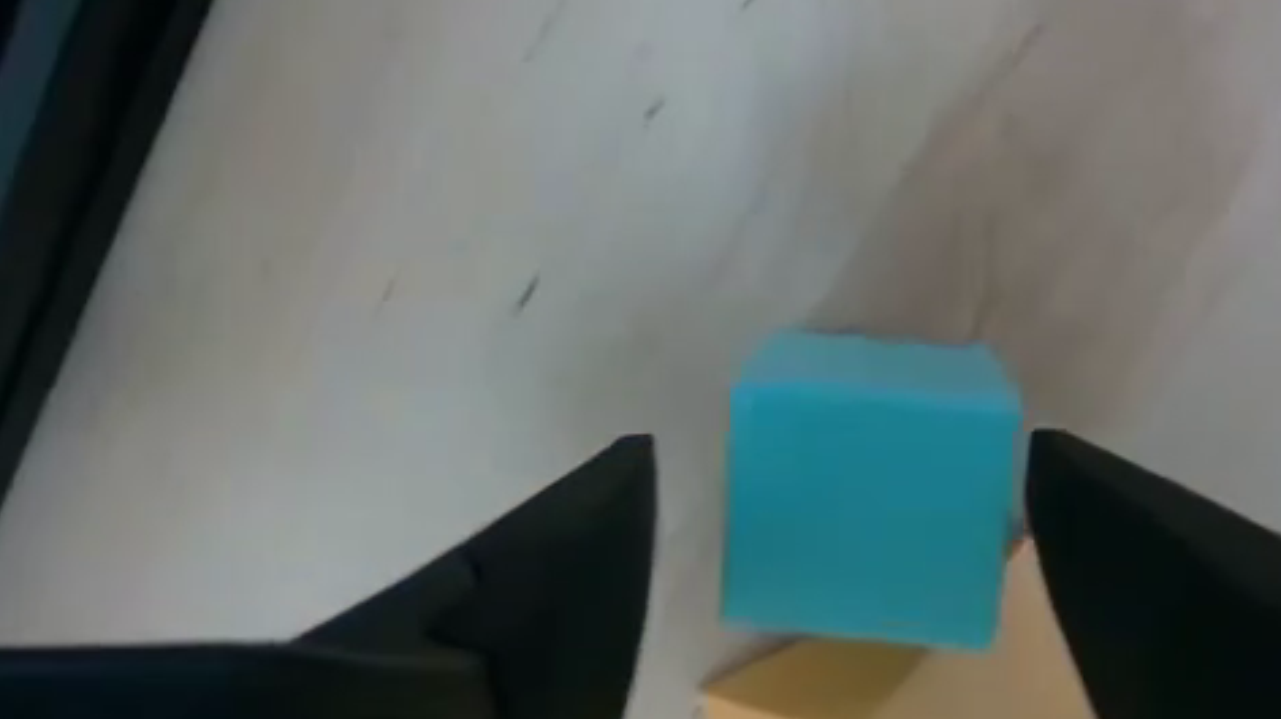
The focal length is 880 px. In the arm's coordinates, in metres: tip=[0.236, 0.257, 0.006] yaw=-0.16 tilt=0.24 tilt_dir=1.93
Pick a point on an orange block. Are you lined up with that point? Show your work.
Orange block: at (818, 701)
Spot straight below the gripper: (842, 473)
Offset right in the image ~ -0.004 m
Offset up in the image ~ -0.034 m
Image right, in the arm's axes = (cos(yaw), sin(yaw)) = (cos(-0.16), sin(-0.16)) = (0.987, -0.159)
Image up, in the arm's axes = (-sin(yaw), cos(yaw)) = (0.159, 0.987)
Move = offset right * image right + offset up * image up = -0.004 * (0.987, -0.159) + (-0.034) * (0.159, 0.987) = (-0.009, -0.033) m
New position = tip + move = (0.236, 0.257) + (-0.009, -0.033) = (0.227, 0.224) m
Distance to move = sqrt((-0.009)**2 + (-0.033)**2) = 0.034 m
Lined up (within 0.02 m)? 0.034 >= 0.02, so no
